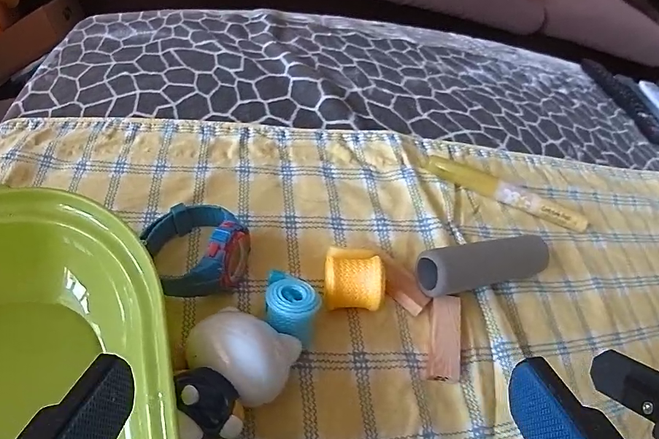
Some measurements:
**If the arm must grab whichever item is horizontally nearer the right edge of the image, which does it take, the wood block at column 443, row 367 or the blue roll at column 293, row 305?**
The wood block.

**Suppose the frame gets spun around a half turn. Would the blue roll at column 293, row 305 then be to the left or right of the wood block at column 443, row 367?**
Right.

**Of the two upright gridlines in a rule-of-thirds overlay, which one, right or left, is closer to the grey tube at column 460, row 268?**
Right.

